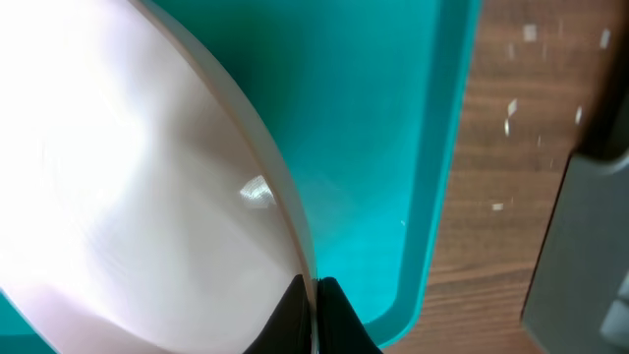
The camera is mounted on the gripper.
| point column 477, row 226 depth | 22.1 cm |
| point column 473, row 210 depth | 21.5 cm |
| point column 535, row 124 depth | 19.0 cm |
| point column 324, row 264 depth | 22.8 cm |
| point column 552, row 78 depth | 17.8 cm |
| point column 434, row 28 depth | 16.2 cm |
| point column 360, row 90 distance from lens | 17.6 cm |
